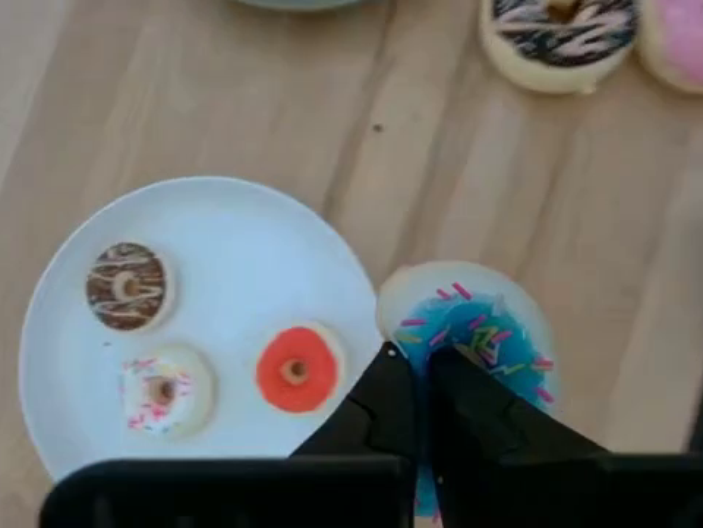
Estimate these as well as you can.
Suppose wrapping paper unrolled sideways across the frame reached the small brown donut at 129,288 first and the small red donut at 298,364 second. Which edge, right or left, did it start at? -> left
To centre the small brown donut at 129,288, which direction would be counterproductive to pan, left or right? -> right
